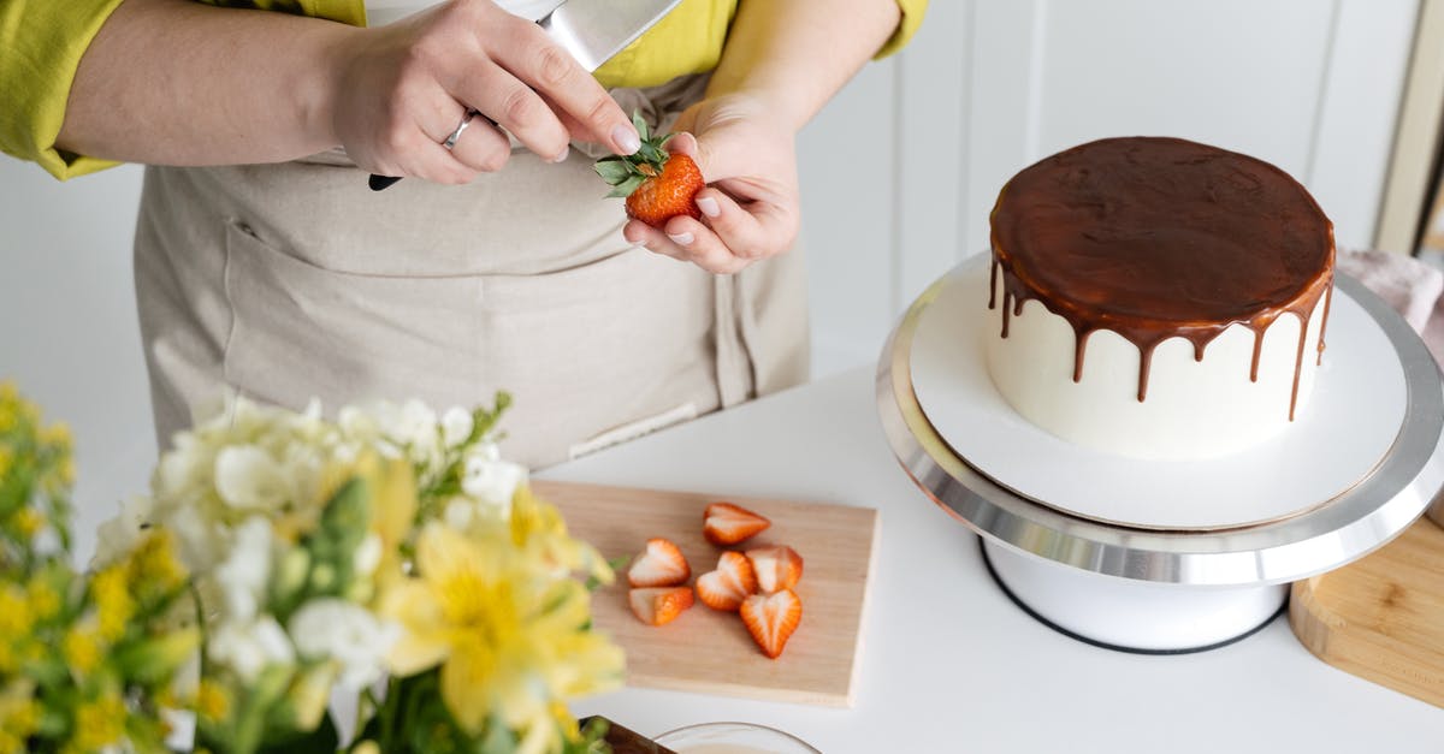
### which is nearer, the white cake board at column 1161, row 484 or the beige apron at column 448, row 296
the white cake board

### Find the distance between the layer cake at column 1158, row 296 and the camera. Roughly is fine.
1019 mm

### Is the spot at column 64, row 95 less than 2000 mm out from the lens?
yes

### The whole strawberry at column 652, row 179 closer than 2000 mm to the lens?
yes

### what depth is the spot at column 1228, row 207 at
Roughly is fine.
1080 mm

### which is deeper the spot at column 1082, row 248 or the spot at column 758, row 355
the spot at column 758, row 355

